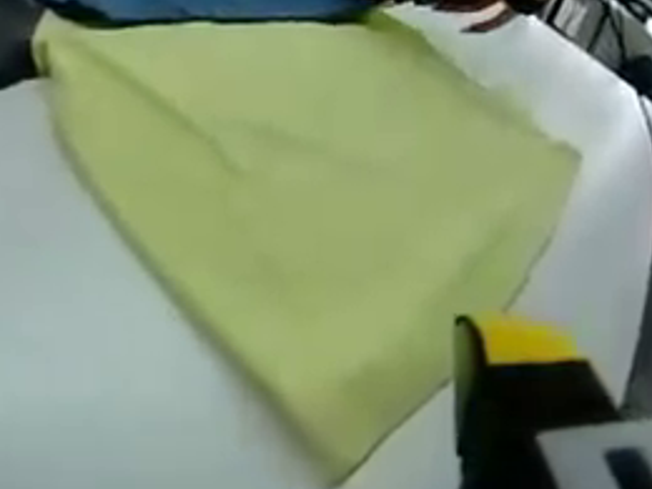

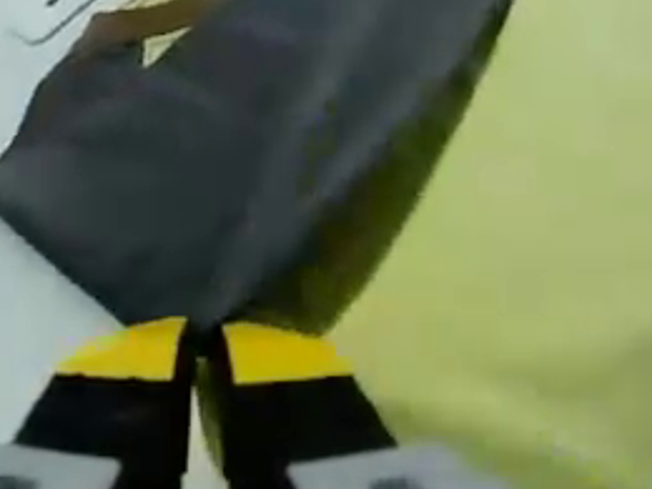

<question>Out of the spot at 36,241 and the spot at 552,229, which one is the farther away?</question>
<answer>the spot at 36,241</answer>
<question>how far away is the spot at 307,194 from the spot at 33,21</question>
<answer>approximately 22.8 cm</answer>
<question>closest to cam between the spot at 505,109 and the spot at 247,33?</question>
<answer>the spot at 505,109</answer>
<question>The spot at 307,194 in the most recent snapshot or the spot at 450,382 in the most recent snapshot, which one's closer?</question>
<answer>the spot at 450,382 in the most recent snapshot</answer>
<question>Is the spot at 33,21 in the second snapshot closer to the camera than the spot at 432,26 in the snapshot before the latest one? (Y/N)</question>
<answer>Y</answer>
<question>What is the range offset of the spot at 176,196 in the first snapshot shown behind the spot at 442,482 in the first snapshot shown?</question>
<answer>approximately 3.7 cm</answer>
